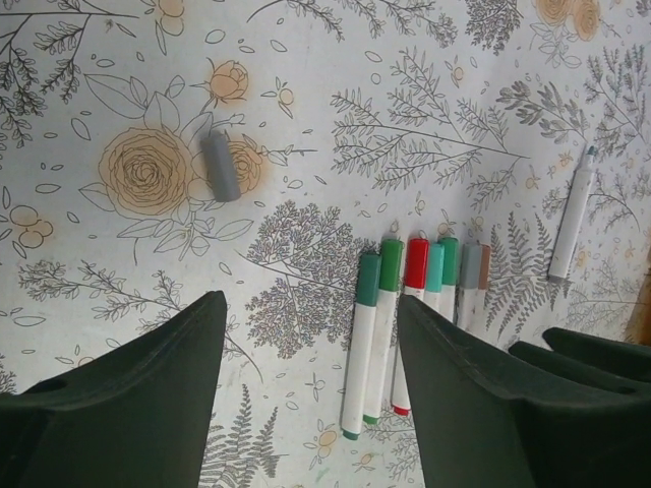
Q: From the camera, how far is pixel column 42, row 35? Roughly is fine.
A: About 164 millimeters from the camera.
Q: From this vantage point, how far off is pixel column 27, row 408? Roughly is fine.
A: It's roughly 47 millimeters from the lens.
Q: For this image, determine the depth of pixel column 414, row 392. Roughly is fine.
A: Roughly 124 millimeters from the viewpoint.
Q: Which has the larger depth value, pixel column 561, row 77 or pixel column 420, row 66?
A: Pixel column 561, row 77.
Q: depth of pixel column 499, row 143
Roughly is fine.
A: About 300 millimeters from the camera.
